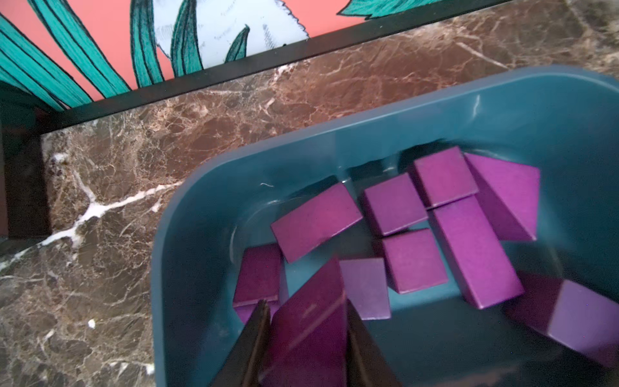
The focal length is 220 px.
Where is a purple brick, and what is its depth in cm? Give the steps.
Location: (329, 213)
Edges: (279, 244), (352, 199)
Apparent size = sqrt((352 - 279)^2 + (244 - 199)^2) = 86 px
True size: about 5.8 cm
Depth = focal length * true size / apparent size = 220 * 5.8 / 86 = 14.8 cm
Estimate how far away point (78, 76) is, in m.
0.212
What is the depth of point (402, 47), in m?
0.188
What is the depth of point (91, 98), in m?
0.238
